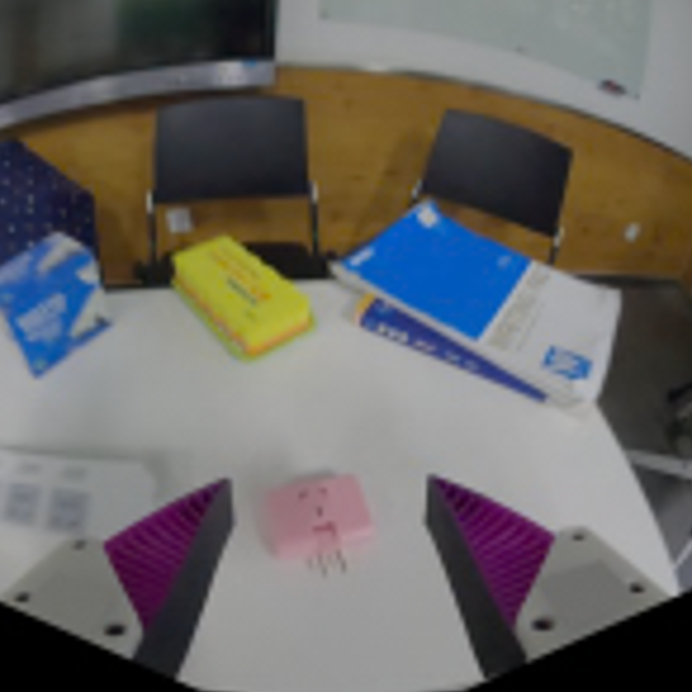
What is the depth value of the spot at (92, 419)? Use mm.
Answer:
307mm
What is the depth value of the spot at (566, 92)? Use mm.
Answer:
1262mm
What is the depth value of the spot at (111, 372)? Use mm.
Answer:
348mm
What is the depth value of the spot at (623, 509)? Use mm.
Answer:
287mm
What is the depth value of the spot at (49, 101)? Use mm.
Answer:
844mm
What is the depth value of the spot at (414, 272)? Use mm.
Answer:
462mm
